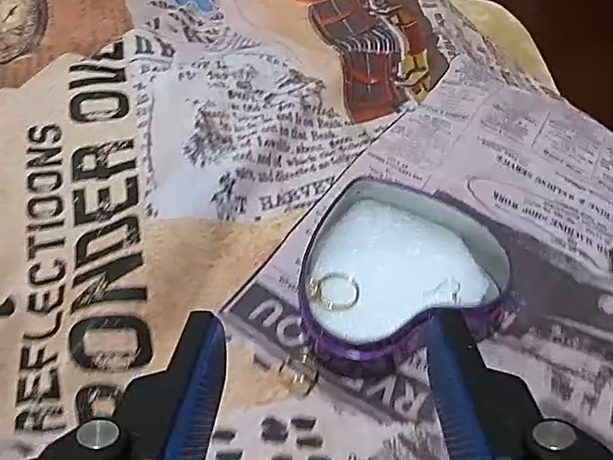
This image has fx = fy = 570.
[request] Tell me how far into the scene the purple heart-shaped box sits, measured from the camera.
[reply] That's 236 millimetres.
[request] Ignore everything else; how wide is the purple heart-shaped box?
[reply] Around 100 millimetres across.
